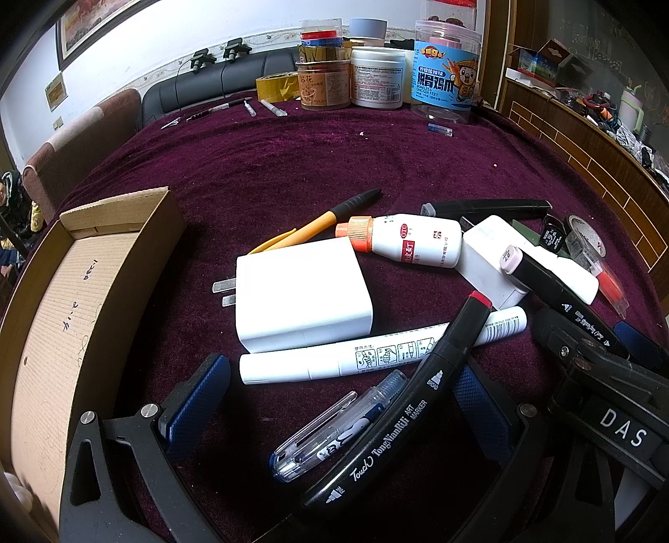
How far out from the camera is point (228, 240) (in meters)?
0.161

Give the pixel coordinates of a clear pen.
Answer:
[334, 425]

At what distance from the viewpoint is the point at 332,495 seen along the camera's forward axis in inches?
2.59

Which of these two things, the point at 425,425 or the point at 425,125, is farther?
the point at 425,125

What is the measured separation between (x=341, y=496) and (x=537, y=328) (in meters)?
0.126

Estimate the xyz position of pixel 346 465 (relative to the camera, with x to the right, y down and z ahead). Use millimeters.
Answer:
(4, 64, 72)

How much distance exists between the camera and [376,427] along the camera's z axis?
80mm

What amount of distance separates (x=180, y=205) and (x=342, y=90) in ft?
0.958

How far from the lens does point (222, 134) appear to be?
29.4 cm

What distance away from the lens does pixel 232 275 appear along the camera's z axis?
0.143 metres

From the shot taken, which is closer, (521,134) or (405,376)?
(405,376)

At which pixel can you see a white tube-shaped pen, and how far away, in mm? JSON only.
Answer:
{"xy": [376, 353], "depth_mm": 104}

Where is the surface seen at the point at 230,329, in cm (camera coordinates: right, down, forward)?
(-5.4, 2.5, 12.2)

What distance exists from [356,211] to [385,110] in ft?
0.912

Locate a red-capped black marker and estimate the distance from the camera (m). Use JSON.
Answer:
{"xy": [412, 401], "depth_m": 0.082}

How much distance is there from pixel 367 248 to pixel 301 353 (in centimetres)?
6.8

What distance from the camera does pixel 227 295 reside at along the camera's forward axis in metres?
0.135

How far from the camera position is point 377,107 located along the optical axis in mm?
326

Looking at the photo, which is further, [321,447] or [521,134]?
[521,134]

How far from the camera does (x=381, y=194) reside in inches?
7.42
